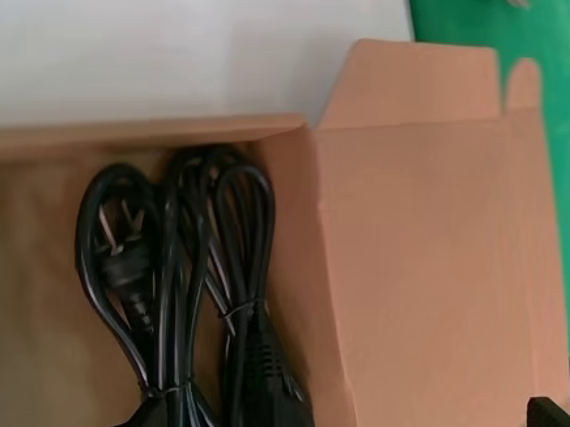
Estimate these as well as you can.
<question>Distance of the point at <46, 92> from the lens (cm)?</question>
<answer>About 23.2 cm.</answer>
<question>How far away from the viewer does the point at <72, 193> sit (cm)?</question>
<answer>I'd say 23.3 cm.</answer>
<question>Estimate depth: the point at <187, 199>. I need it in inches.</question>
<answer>That's 9.5 in.</answer>
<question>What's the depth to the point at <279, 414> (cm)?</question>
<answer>Roughly 24.4 cm from the viewpoint.</answer>
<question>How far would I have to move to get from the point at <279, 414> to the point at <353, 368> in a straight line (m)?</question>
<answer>That's roughly 0.052 m.</answer>
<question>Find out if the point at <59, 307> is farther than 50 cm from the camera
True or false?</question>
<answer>false</answer>
